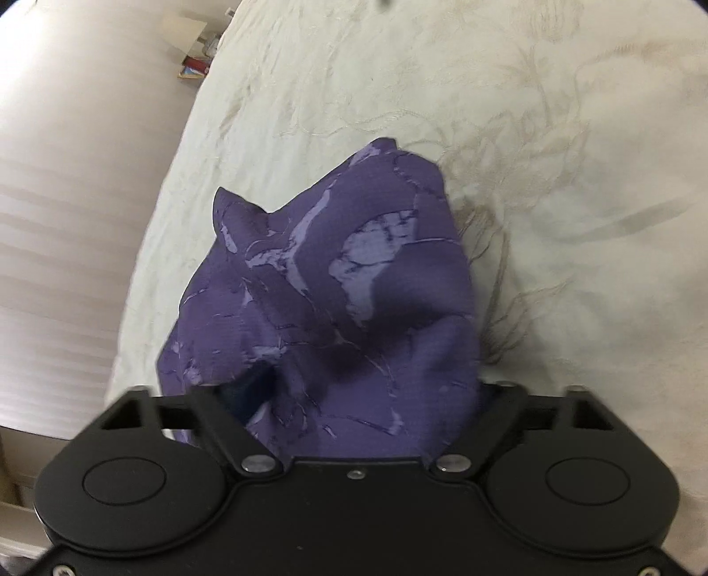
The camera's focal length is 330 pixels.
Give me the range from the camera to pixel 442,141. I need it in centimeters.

17.6

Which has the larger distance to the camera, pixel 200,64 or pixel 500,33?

pixel 200,64

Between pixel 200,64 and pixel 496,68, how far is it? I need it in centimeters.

176.7

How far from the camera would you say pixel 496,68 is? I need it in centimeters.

15.3

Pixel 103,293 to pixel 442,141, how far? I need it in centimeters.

142.1

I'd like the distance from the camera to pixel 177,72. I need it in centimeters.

126.8

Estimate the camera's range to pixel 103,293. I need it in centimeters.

106.8

